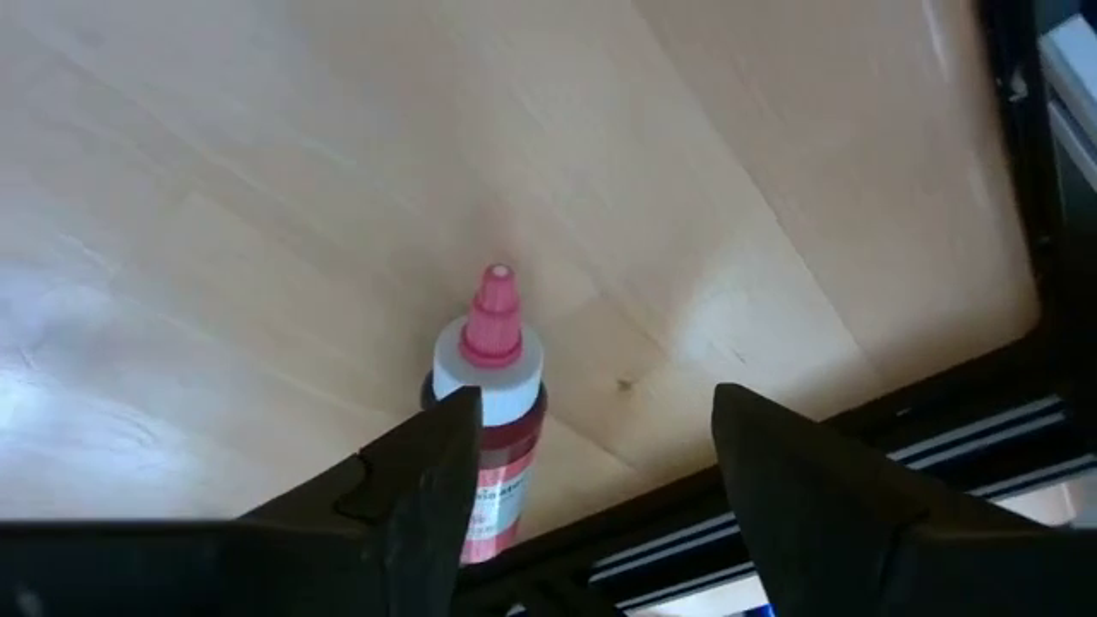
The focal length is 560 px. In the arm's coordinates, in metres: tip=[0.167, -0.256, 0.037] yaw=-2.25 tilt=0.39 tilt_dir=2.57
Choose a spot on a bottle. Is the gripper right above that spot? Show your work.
Bottle: pixel (489, 352)
Where the gripper would land: (583, 250)
Gap right in the image: about -0.024 m
Gap up in the image: about -0.007 m
Image right, in the arm's axes = (cos(yaw), sin(yaw)) = (cos(-2.25), sin(-2.25)) = (-0.628, -0.778)
Image up, in the arm's axes = (-sin(yaw), cos(yaw)) = (0.778, -0.628)
Move = gap right * image right + gap up * image up = -0.024 * (-0.628, -0.778) + (-0.007) * (0.778, -0.628) = (0.010, 0.023) m
New position = tip + move = (0.167, -0.256) + (0.010, 0.023) = (0.177, -0.233) m
Distance to move = sqrt(0.010^2 + 0.023^2) = 0.025 m
Lined up (within 0.02 m)? 0.025 >= 0.02, so no
